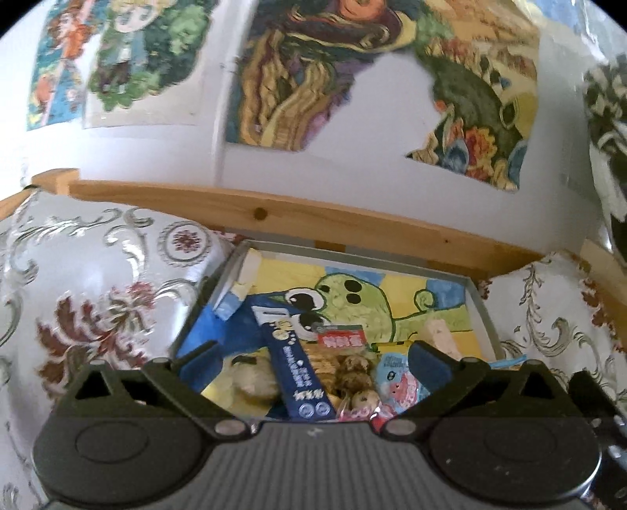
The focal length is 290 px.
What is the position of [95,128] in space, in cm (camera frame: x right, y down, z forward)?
(-41.8, -27.3, 37.9)

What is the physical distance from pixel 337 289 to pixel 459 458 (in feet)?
1.162

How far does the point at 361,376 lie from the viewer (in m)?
0.267

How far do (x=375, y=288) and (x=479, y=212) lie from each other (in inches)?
10.29

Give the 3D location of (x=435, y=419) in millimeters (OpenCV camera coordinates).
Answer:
(29, 36, 60)

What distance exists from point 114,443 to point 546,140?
0.671 m

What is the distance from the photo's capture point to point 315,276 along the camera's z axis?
409 millimetres

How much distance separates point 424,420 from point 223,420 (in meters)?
0.048

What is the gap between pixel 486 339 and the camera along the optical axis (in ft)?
1.091

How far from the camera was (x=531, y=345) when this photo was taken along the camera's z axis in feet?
0.971

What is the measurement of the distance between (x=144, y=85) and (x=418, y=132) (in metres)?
0.470

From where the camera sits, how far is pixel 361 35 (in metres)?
0.335

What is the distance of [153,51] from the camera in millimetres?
327

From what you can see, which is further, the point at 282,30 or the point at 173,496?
the point at 282,30

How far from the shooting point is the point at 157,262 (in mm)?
291

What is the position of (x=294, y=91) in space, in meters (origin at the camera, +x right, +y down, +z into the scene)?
(-0.033, -0.276, 0.380)

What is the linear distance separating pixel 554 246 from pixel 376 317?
0.484 m

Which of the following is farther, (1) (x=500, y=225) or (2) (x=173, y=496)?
(1) (x=500, y=225)

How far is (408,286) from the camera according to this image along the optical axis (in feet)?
1.354

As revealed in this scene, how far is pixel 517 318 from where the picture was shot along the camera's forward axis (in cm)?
32.3

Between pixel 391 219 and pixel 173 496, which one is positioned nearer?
pixel 173 496

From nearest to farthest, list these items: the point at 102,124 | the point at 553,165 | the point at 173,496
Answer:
the point at 173,496, the point at 102,124, the point at 553,165

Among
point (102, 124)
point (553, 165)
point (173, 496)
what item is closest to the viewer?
point (173, 496)
